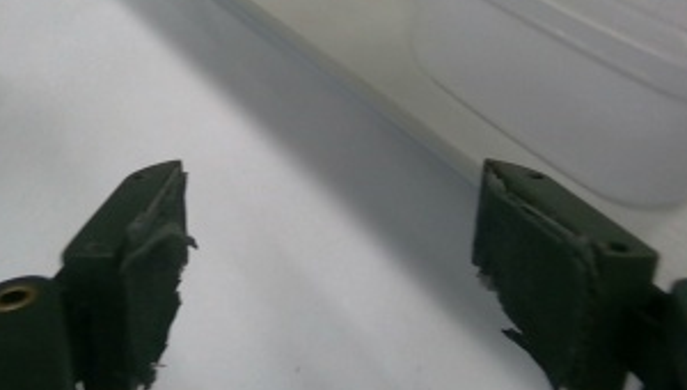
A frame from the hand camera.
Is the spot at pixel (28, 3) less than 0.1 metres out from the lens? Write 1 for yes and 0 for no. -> 0
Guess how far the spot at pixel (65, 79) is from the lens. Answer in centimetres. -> 23.2
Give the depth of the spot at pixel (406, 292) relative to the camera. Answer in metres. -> 0.178
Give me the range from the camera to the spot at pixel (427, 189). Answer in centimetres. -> 20.0
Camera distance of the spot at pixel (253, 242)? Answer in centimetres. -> 18.8
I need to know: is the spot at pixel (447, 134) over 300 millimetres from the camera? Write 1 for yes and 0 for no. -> 0
